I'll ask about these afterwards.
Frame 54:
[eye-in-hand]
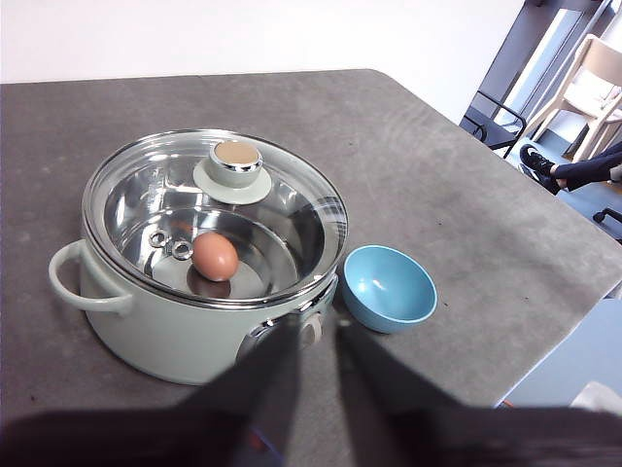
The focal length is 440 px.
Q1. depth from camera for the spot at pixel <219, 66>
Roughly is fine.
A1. Looks like 93 cm.

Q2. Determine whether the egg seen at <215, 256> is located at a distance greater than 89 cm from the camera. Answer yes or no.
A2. No

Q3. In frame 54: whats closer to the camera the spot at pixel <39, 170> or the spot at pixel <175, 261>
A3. The spot at pixel <175, 261> sits closer.

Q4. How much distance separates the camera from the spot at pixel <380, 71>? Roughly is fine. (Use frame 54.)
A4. The spot at pixel <380, 71> sits about 123 cm away.

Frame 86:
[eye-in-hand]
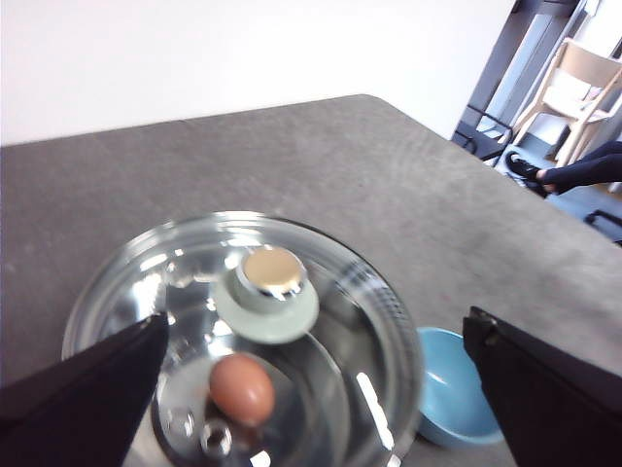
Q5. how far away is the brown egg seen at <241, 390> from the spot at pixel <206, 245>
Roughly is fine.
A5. approx 12 cm

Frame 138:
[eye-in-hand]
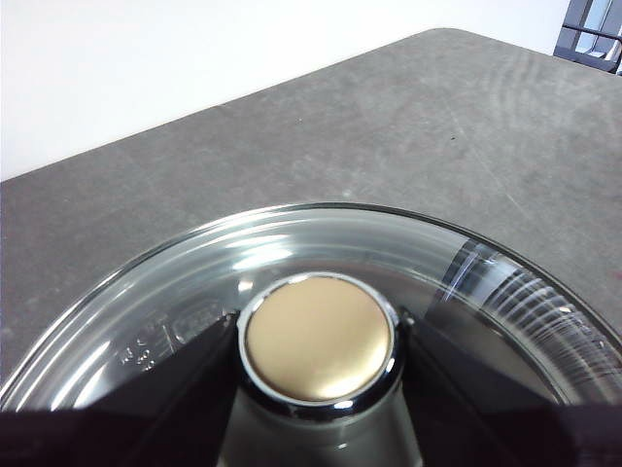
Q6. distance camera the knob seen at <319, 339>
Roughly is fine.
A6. Roughly 10 cm.

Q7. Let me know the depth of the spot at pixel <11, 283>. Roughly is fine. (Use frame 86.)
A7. Looks like 46 cm.

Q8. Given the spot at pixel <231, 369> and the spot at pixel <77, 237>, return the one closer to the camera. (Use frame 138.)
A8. That would be the spot at pixel <231, 369>.

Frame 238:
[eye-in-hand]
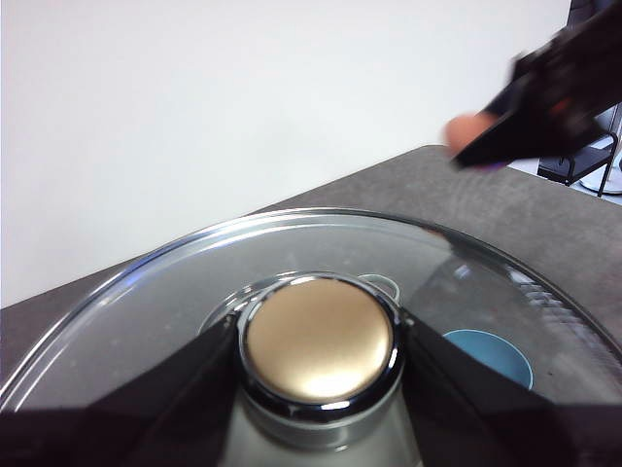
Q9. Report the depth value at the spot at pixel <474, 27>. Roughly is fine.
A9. Close to 119 cm.

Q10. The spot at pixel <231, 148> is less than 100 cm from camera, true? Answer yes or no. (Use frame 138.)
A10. Yes

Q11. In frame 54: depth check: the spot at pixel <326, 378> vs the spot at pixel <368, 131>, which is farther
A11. The spot at pixel <368, 131>, I'd say.

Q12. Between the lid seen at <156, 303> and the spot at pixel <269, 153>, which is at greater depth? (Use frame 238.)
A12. The more distant is the spot at pixel <269, 153>.

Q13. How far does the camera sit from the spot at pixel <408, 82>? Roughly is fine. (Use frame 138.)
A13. I'd estimate 71 cm.

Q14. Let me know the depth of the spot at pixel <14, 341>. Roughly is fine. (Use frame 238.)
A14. Close to 70 cm.

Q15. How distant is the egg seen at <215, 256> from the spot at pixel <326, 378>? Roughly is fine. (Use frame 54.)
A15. It comes to 18 cm.

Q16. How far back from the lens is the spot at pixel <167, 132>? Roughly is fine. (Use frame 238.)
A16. The spot at pixel <167, 132> sits about 82 cm away.

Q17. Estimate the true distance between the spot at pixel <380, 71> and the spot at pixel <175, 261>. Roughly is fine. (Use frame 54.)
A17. Around 95 cm, point to point.

